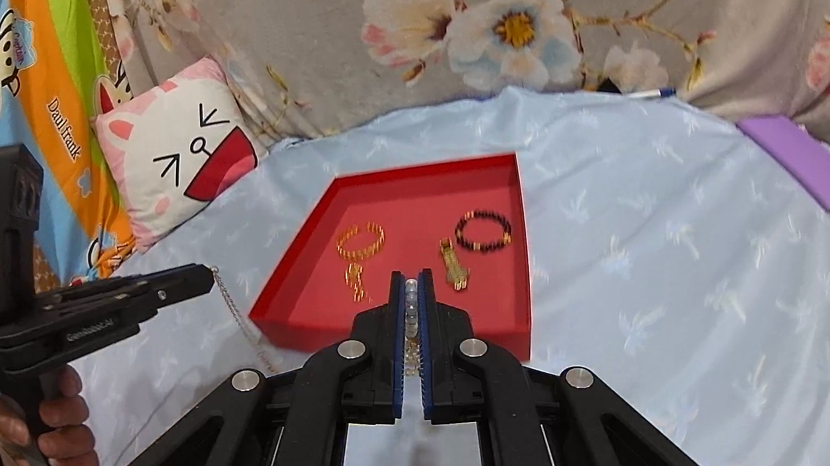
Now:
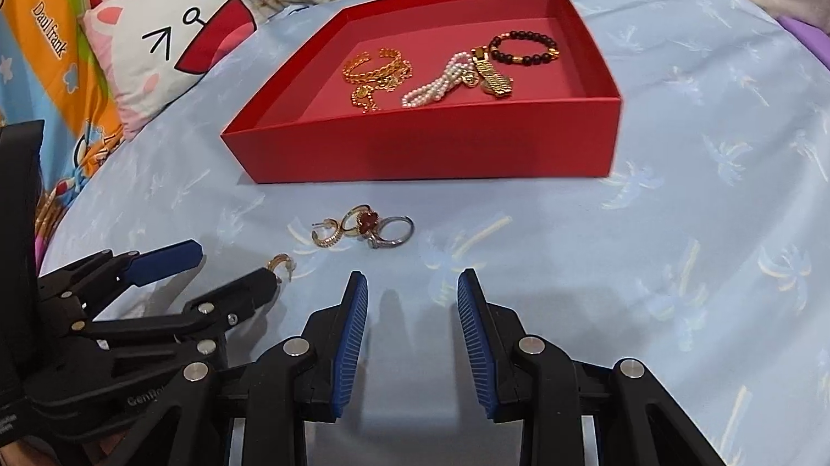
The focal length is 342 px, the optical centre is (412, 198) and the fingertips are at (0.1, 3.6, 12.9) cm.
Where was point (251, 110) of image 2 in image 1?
[265, 296]
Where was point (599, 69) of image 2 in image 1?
[525, 289]
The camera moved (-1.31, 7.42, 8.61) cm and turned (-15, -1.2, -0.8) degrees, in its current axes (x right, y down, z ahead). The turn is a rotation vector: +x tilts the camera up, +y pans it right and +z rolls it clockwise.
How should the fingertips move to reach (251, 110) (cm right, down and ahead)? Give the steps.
Match in image 1: (265, 296)
Lens distortion: too large to triangulate
Estimated depth ≈ 23.3 cm
Right of the camera ≈ -12.2 cm
Down from the camera ≈ -6.7 cm
From the fingertips = (right, down, depth) - fingertips = (-12.2, -6.7, 23.3) - (0.1, 3.6, 12.9) = (-12.3, -10.3, 10.4) cm
Between the fingers? no
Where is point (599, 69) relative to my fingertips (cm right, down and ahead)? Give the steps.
Match in image 1: (525, 289)
Lens distortion: too large to triangulate
Estimated depth ≈ 15.8 cm
Right of the camera ≈ 10.3 cm
Down from the camera ≈ -7.1 cm
From the fingertips = (right, down, depth) - fingertips = (10.3, -7.1, 15.8) - (0.1, 3.6, 12.9) = (10.2, -10.7, 2.9) cm
Between the fingers? no
